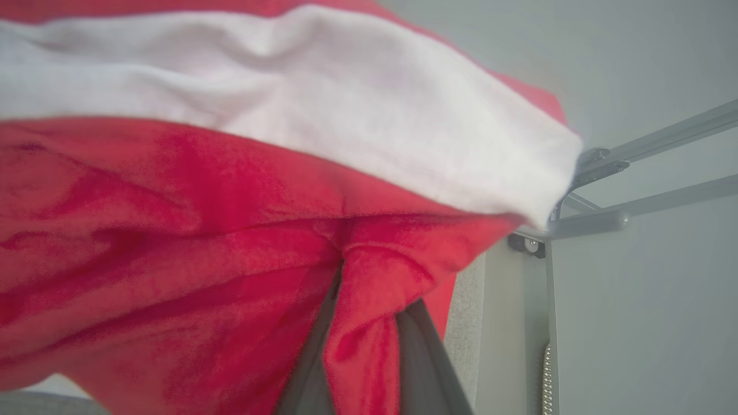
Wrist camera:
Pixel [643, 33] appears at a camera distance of 35 cm.
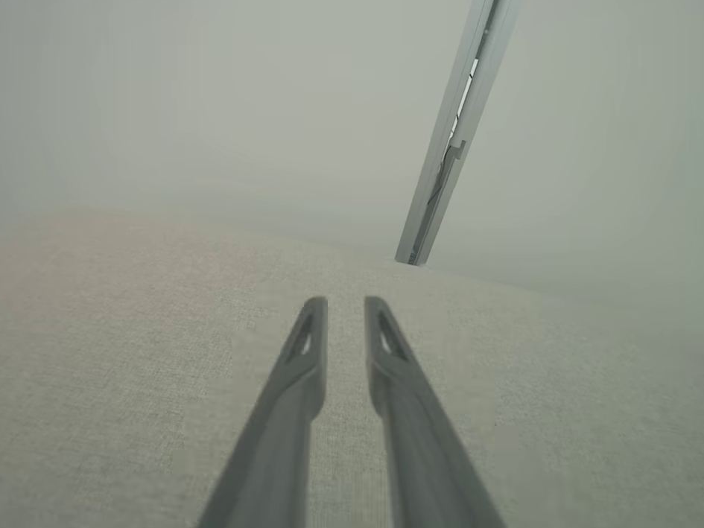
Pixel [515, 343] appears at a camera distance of 34 cm.
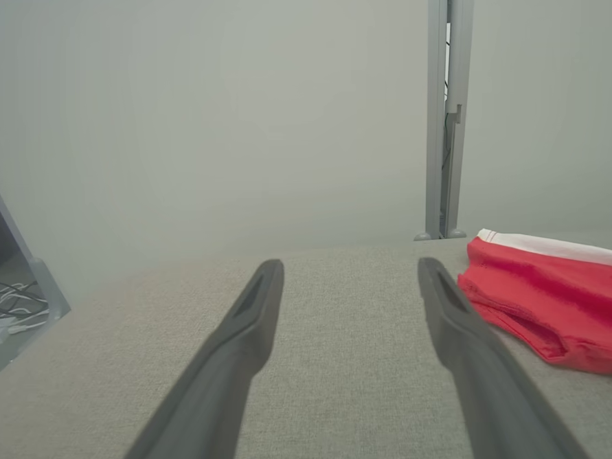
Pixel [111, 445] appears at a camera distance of 23 cm.
